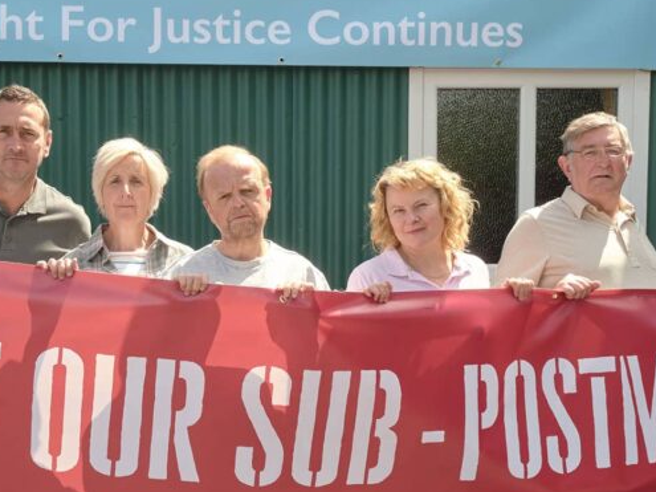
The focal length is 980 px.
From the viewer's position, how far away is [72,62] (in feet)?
15.1

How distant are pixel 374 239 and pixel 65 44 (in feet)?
6.38

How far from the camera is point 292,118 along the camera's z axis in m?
4.84

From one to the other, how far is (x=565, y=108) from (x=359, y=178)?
41.8 inches

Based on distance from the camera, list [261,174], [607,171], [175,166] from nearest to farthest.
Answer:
[261,174] < [607,171] < [175,166]

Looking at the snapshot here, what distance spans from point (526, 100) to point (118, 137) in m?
2.00

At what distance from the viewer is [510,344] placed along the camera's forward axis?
3.50 metres

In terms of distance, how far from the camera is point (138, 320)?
3246mm

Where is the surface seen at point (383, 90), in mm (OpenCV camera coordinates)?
(263, -748, 4844)

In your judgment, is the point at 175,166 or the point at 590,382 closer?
the point at 590,382

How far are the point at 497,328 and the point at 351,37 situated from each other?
1.80 meters

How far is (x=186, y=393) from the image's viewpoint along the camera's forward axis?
3239 mm

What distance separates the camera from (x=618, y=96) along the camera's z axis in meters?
4.97

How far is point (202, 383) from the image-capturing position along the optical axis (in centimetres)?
325

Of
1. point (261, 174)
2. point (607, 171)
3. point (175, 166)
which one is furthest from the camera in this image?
point (175, 166)

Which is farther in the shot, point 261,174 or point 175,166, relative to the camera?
point 175,166

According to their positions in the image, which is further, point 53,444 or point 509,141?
point 509,141

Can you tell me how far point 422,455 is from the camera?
11.1 feet

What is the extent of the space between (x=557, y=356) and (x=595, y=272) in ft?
1.33

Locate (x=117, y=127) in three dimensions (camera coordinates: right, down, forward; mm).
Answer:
(-1029, -576, 4750)

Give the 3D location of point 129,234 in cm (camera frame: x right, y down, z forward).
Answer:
(-69, -4, 338)

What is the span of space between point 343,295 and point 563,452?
39.8 inches

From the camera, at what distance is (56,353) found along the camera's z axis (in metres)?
3.23
